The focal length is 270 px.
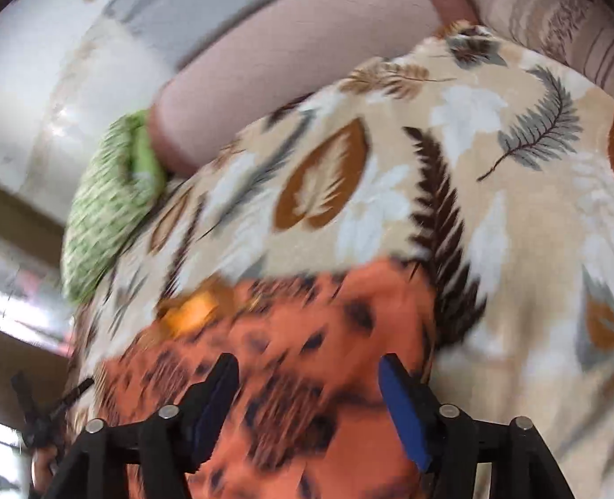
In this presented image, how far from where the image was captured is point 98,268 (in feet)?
1.89

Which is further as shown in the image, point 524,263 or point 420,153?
point 420,153

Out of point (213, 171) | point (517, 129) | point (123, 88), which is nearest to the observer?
point (517, 129)

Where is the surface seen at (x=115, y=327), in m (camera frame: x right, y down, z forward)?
(-0.402, 0.150, 0.454)

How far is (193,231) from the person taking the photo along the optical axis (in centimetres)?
42.5

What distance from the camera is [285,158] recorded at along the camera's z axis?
37.7cm

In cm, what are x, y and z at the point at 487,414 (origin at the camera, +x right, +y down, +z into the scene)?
(11.1, 9.5, 11.7)

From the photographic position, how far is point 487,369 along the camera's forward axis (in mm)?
132

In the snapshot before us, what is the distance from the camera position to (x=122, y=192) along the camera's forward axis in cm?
49.2

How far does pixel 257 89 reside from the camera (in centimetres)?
45.8

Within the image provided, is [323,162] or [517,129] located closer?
[517,129]

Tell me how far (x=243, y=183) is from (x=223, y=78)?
258 millimetres

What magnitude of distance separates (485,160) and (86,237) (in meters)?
0.78

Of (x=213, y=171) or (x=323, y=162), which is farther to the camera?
(x=213, y=171)

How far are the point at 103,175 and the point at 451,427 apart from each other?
27.92 inches

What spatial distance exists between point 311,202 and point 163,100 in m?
0.50

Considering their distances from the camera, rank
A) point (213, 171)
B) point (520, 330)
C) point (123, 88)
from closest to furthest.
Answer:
point (520, 330)
point (213, 171)
point (123, 88)

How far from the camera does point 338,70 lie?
0.42 metres

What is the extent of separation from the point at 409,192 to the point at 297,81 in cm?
34.4

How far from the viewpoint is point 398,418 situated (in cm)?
7.9

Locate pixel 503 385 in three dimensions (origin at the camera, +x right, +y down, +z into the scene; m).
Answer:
(0.120, 0.078, 0.118)

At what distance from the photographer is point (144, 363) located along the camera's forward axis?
30.1 cm

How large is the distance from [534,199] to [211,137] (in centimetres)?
56.4
